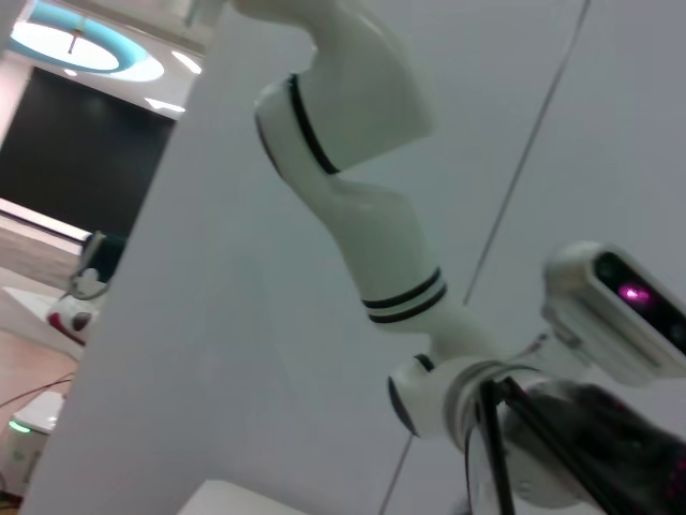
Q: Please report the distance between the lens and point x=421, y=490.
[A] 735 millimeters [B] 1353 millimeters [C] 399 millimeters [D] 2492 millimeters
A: [A] 735 millimeters
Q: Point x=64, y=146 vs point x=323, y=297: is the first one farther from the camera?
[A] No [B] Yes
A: [B] Yes
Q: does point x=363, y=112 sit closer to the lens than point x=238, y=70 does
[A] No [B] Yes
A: [B] Yes
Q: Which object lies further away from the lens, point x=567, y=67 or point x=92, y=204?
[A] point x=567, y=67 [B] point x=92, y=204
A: [B] point x=92, y=204
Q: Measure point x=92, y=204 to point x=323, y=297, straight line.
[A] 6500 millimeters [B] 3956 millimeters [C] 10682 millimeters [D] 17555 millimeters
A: [B] 3956 millimeters
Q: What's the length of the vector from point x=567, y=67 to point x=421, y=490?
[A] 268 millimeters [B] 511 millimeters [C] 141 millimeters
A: [B] 511 millimeters
